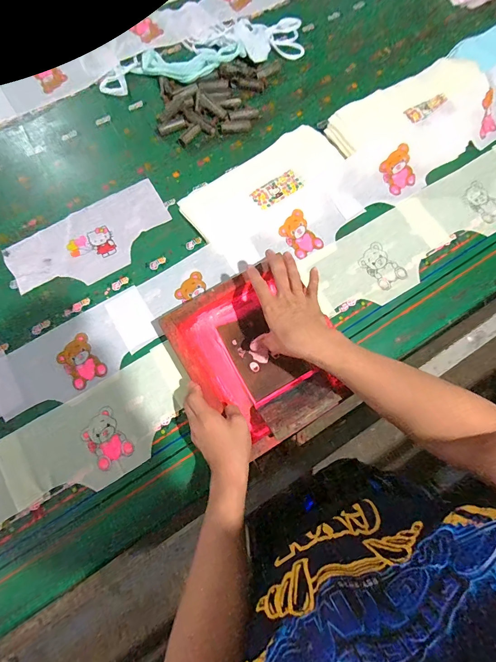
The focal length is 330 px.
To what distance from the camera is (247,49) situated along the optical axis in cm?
71.4

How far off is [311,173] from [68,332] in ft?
1.77

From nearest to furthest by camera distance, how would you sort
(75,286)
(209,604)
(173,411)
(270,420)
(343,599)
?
(343,599) < (209,604) < (270,420) < (173,411) < (75,286)

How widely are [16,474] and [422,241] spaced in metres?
0.81

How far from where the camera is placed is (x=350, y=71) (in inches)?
29.23

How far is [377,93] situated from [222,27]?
0.39 meters

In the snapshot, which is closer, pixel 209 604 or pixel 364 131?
pixel 209 604

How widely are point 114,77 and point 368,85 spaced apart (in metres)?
0.55

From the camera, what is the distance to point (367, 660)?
0.23 metres

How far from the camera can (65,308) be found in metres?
0.58

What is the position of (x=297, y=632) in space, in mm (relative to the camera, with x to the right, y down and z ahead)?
(42, 259, 283)

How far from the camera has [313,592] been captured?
32.3 centimetres

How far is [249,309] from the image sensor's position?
22.96 inches

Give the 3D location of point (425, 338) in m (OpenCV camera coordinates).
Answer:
(0.337, 0.015, 0.626)

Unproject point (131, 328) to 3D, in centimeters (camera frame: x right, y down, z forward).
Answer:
(-20.2, -0.4, 57.4)

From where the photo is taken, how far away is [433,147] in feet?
2.14

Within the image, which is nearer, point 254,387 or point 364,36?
point 254,387

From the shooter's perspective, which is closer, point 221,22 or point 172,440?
point 172,440

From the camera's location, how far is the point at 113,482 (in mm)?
514

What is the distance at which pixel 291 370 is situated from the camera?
1.829ft

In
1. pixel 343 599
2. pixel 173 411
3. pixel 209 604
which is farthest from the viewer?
pixel 173 411

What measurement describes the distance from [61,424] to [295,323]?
0.41 metres

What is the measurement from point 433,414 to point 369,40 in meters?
0.86
